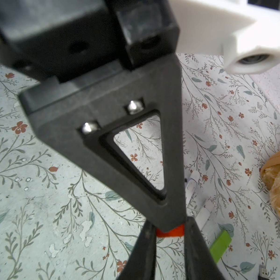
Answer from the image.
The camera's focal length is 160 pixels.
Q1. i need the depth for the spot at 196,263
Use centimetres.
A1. Roughly 6 cm.

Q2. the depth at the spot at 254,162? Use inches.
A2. It's roughly 13 in from the lens.

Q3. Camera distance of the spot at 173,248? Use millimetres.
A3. Depth: 240 mm.

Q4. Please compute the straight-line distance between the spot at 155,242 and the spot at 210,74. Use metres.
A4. I get 0.43 m.

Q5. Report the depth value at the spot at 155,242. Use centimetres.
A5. 8 cm.

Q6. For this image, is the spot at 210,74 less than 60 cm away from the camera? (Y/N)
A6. Y

